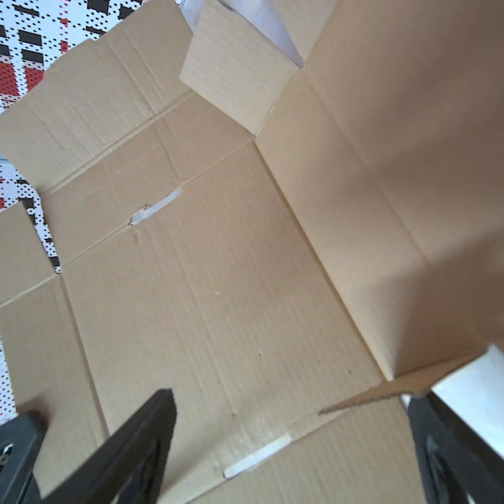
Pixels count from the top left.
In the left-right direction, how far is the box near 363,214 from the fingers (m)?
0.039 m right
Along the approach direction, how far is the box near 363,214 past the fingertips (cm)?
approximately 7.2 cm
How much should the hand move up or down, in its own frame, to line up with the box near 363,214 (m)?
0.037 m up
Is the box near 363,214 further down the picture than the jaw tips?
no
